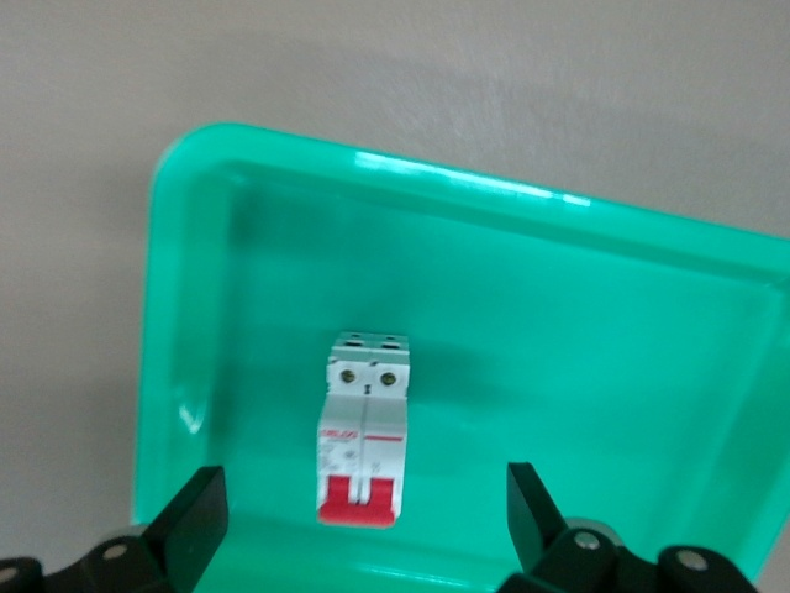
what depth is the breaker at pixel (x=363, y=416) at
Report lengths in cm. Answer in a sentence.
In this image, the depth of the breaker at pixel (x=363, y=416) is roughly 19.7 centimetres.
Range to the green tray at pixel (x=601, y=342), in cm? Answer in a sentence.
In camera coordinates, the green tray at pixel (x=601, y=342) has a depth of 24.7 centimetres.
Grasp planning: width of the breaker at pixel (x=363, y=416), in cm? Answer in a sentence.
The physical width of the breaker at pixel (x=363, y=416) comes out to 3.5 centimetres.
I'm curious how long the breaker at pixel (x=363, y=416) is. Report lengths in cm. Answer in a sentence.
The estimated length of the breaker at pixel (x=363, y=416) is 8.7 centimetres.
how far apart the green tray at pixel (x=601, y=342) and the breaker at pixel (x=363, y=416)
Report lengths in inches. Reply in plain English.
Straight-line distance, the green tray at pixel (x=601, y=342) to the breaker at pixel (x=363, y=416): 5.2 inches.
